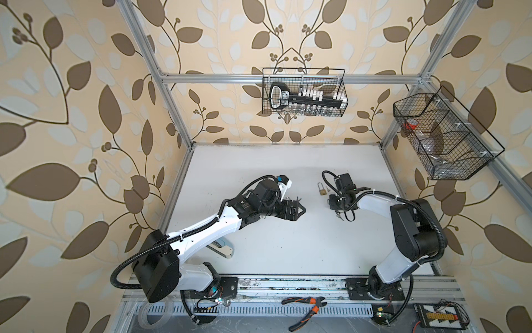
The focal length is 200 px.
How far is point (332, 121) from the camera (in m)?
1.139
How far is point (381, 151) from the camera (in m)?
1.200
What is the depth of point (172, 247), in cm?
43.0
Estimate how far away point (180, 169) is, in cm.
118.0
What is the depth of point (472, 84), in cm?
70.8
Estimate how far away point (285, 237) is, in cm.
87.4
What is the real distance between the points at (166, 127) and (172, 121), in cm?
7.7
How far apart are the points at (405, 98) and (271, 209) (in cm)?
71.7
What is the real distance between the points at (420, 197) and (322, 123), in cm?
60.6
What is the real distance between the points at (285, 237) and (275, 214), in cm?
25.2
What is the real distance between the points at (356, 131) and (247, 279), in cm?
95.7
